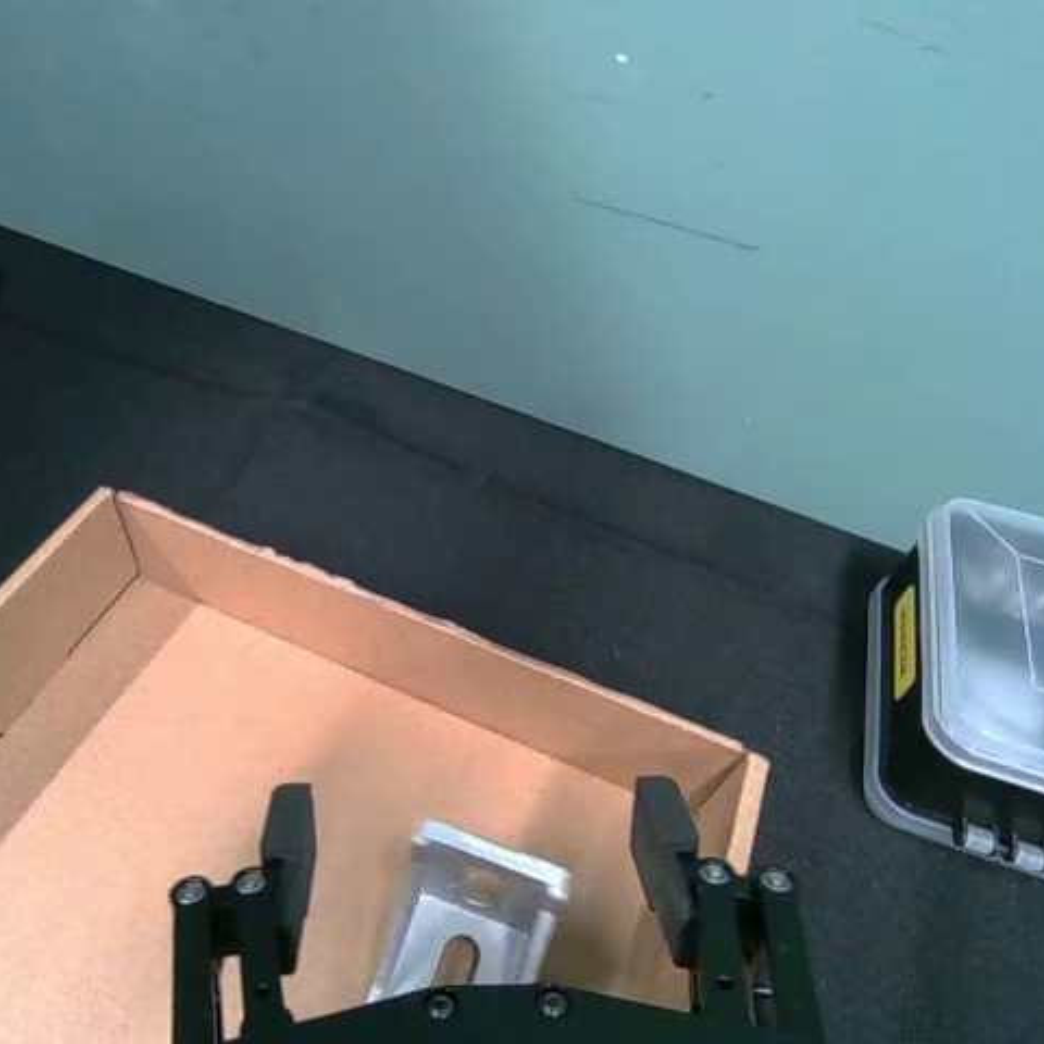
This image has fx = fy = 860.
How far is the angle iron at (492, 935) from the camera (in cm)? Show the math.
True size ≈ 3.7 cm
Edges: (404, 910), (546, 951)
Size in pixels = sqrt((546 - 404)^2 + (951 - 910)^2) = 148 px
Depth = focal length * true size / size in pixels = 860 * 3.7 / 148 = 21.5 cm
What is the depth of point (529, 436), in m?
0.336
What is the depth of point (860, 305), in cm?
51.6
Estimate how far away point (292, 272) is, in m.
0.719
